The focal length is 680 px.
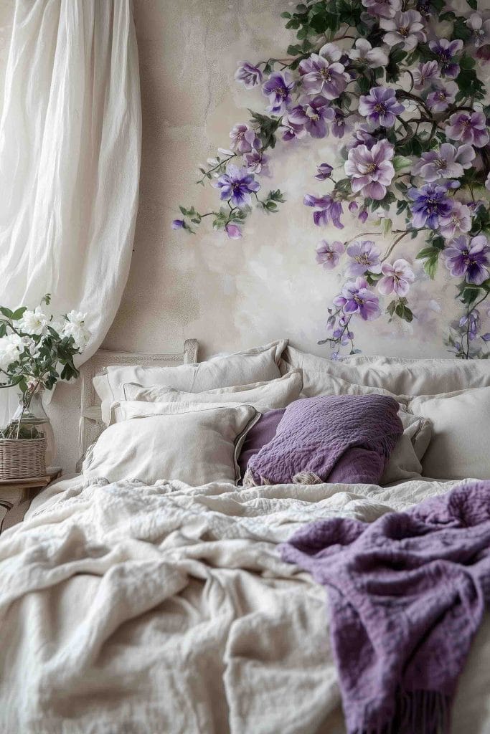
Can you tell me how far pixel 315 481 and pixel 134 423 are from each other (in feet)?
2.29

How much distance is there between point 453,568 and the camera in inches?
42.3

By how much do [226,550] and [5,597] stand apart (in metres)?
0.38

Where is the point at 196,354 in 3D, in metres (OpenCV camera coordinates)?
(-0.23, -0.06, 3.13)

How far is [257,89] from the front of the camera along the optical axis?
3.12 meters

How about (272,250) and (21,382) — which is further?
(272,250)

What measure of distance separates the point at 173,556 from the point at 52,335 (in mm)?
1718

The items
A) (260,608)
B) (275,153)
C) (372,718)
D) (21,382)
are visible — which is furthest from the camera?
(275,153)

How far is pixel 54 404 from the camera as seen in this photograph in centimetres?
307

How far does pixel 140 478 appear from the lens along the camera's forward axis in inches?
86.1

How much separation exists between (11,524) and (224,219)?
1619 mm

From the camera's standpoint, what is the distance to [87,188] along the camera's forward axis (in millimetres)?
3072

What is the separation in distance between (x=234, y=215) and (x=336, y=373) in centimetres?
91

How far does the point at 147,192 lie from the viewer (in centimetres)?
321

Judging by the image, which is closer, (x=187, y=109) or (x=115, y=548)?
(x=115, y=548)

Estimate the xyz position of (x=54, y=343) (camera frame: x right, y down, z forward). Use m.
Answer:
(-0.76, -0.09, 2.71)

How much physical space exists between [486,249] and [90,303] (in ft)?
5.83

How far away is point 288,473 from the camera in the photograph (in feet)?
6.79

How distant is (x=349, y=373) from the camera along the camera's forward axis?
282cm

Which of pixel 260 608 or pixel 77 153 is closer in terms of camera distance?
pixel 260 608

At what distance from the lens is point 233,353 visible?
116 inches

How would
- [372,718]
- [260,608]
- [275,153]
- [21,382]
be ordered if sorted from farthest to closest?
[275,153], [21,382], [260,608], [372,718]

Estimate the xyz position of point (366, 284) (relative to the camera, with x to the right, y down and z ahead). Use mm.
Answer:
(556, -374, 3086)
